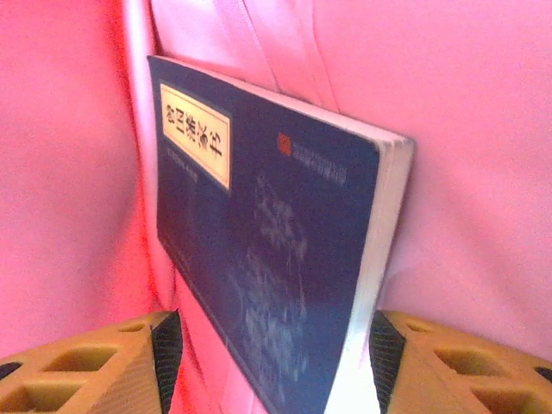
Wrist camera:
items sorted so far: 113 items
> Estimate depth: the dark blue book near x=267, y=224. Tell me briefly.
Roughly 10.5 cm.
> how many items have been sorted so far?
113 items
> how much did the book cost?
i can't tell its price from the photo.
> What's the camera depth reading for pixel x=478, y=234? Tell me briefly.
Close to 6.9 cm.
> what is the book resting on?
it's resting on a pink cloth.
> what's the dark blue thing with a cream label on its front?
a book
